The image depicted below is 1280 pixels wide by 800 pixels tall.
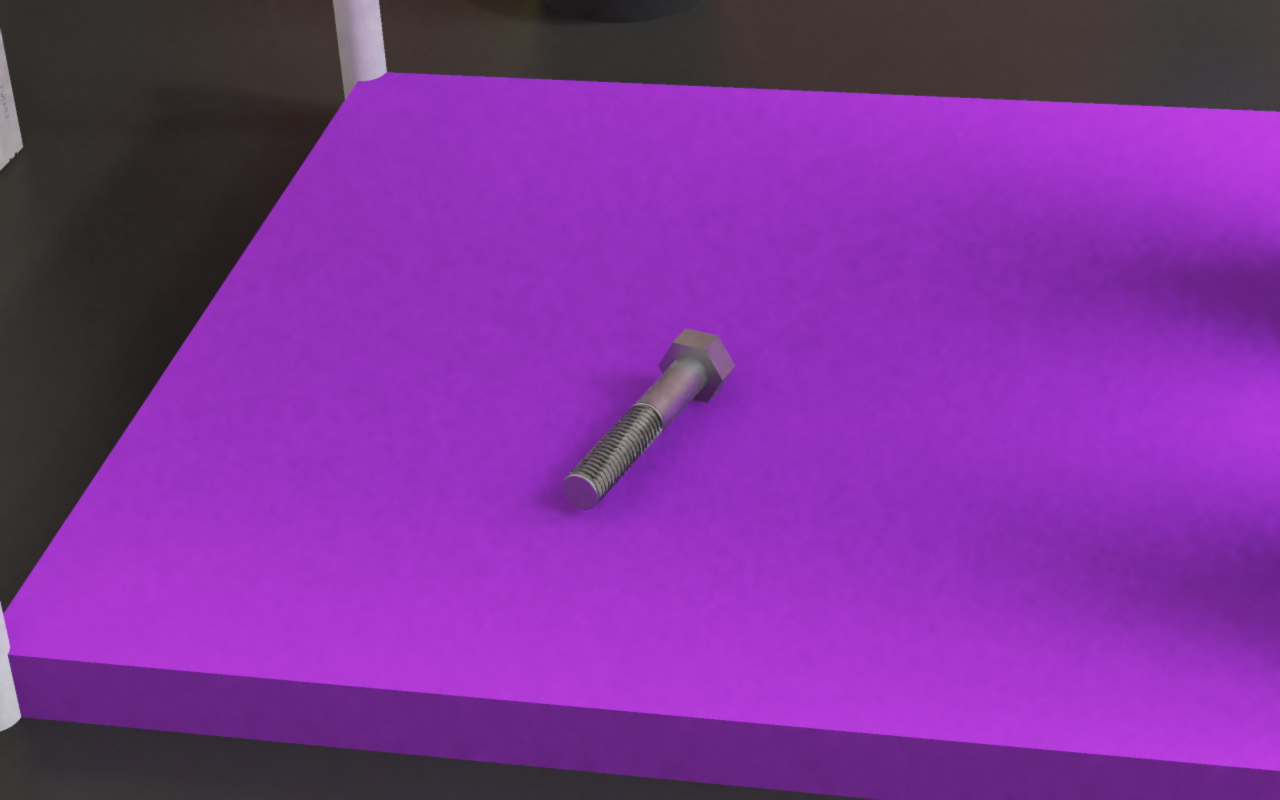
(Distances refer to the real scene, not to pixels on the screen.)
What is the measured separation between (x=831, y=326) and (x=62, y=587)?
6.60 inches

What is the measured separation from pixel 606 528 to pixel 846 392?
6.5 centimetres

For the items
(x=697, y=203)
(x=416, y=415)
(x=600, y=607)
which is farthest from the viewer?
(x=697, y=203)

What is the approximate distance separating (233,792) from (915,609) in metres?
0.124

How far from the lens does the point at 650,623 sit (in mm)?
494

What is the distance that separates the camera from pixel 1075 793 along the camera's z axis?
0.462 m

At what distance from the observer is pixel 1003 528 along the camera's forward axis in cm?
51.3

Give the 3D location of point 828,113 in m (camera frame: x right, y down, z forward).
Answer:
(0.045, -0.068, 0.660)

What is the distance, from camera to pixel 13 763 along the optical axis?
0.493 metres

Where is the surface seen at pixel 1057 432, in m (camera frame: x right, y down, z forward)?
(0.081, 0.006, 0.539)

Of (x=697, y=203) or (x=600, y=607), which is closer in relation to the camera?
(x=600, y=607)

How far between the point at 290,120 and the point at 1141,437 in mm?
263

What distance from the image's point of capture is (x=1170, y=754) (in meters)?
0.456

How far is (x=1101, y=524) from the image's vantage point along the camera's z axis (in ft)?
1.680

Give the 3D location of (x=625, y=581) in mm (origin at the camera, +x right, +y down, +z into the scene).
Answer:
(-3, 33, 505)

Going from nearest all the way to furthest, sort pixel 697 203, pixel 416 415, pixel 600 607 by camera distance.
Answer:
pixel 600 607, pixel 416 415, pixel 697 203

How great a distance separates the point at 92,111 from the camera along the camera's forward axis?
716 mm

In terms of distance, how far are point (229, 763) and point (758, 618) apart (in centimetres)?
9.7

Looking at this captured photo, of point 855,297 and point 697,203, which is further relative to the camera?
point 697,203

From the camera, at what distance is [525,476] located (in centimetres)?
53.6

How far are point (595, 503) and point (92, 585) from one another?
0.094m

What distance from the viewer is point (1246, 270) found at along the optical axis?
0.587m
